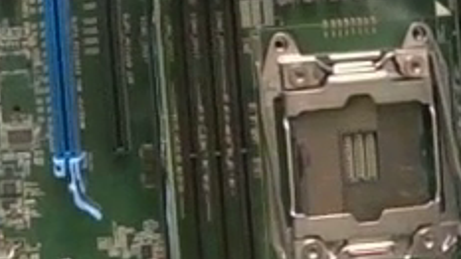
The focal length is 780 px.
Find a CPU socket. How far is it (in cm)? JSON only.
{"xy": [365, 192], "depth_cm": 31.3}
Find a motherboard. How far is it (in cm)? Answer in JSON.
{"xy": [131, 62], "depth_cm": 31.5}
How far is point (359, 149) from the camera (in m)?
0.313
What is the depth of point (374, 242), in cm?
31.2
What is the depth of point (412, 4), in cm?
31.6
